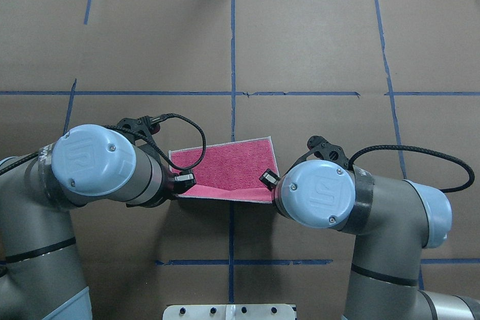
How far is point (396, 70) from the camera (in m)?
0.928
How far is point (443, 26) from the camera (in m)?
0.978
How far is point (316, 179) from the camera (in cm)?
39.2
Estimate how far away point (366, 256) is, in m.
0.413
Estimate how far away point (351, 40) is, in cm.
95.5
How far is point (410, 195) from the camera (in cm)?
41.1
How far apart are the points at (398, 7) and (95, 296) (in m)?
1.037
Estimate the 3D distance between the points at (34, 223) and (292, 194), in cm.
28.7
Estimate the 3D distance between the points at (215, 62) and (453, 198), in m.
0.652
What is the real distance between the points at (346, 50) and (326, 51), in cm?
5.4
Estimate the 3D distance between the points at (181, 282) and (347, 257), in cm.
35.4
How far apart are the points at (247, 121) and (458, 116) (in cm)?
52.2
